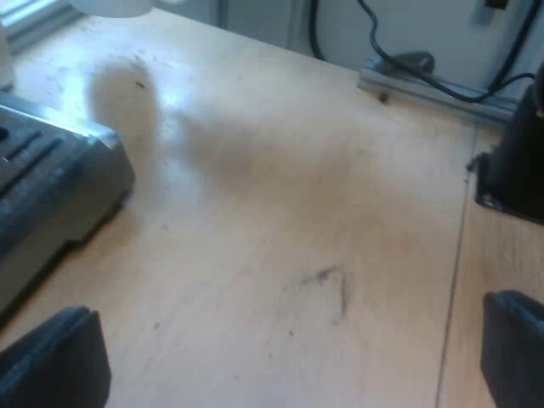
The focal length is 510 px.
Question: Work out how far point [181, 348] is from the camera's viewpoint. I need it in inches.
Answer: 12 inches, roughly.

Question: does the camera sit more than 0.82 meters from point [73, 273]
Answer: no

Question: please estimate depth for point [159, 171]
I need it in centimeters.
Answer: It's roughly 42 centimeters from the lens.

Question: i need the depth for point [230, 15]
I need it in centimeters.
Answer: 123 centimeters or so.

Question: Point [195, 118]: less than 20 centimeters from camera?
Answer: no

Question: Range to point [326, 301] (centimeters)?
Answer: About 35 centimeters.

